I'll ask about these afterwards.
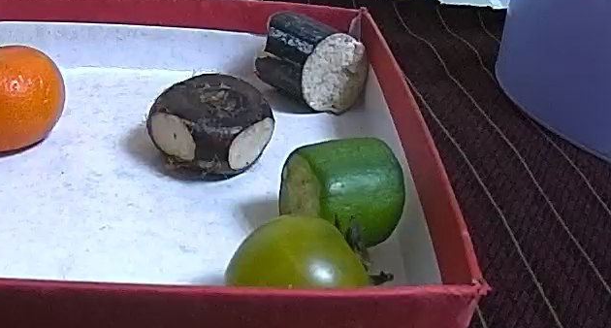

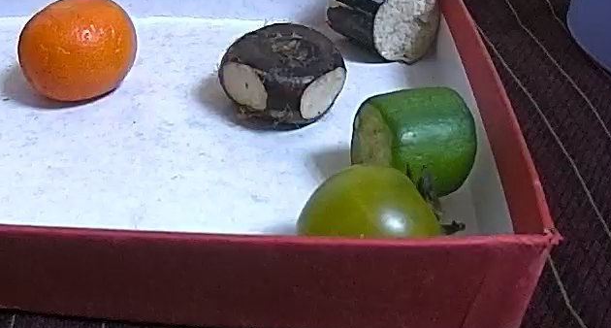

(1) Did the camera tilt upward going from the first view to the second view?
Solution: No.
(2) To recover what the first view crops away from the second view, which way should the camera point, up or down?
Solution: Down.
